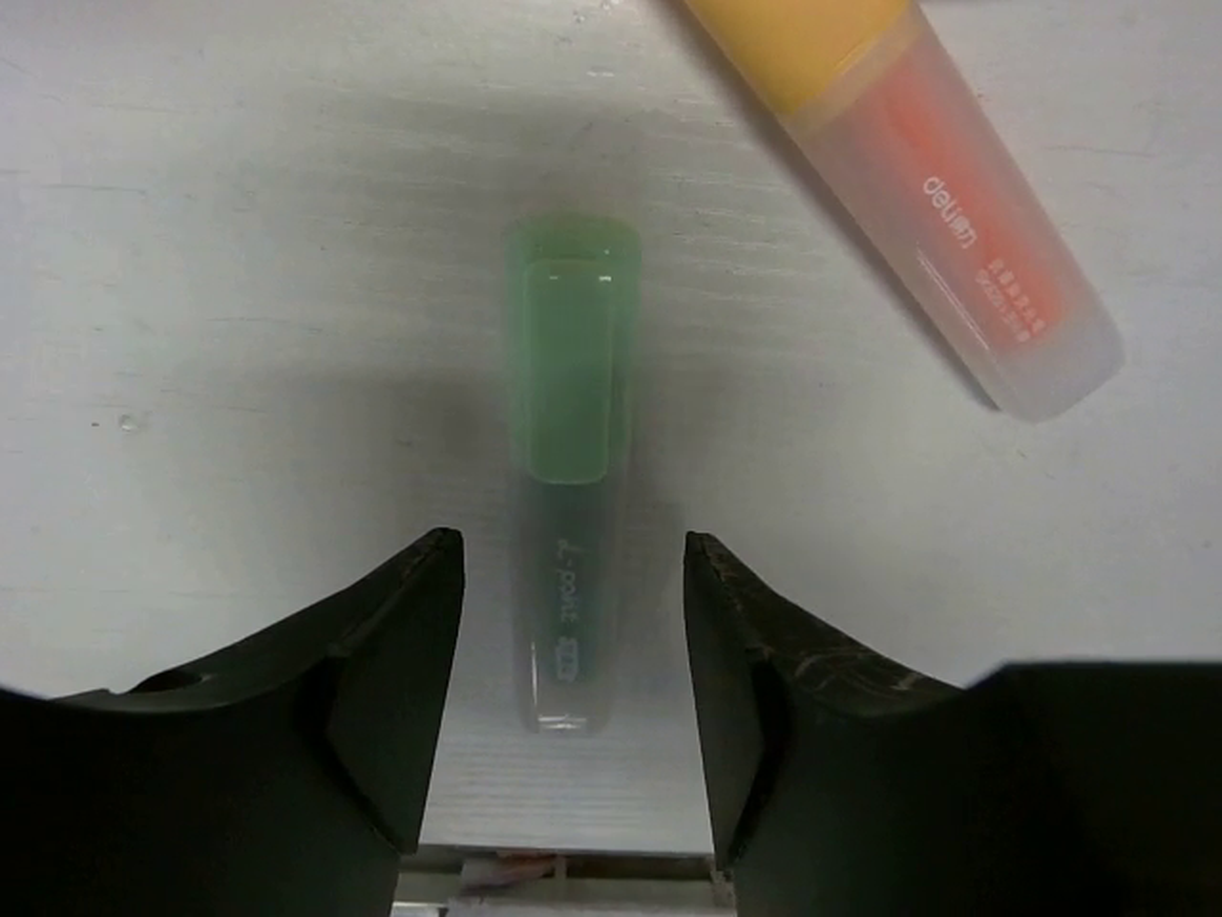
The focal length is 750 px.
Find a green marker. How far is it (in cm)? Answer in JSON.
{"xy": [575, 266], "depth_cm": 12.1}
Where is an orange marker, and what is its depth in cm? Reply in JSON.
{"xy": [854, 75], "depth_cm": 10.6}
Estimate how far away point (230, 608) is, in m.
0.171
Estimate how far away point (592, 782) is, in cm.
20.3
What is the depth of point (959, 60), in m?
0.119
